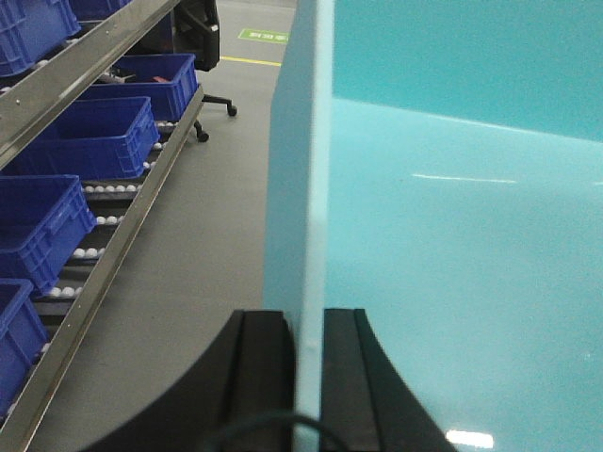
(1) dist the surface at 430,394 to the light blue bin at 453,236?
Solution: 7.8 cm
(2) Which has more distance from the camera: the light blue bin at 453,236 or the surface at 19,234?
Solution: the surface at 19,234
(3) Does the surface at 434,287 sit beyond the 10 cm mark from the camera? Reply YES or NO.
Solution: YES
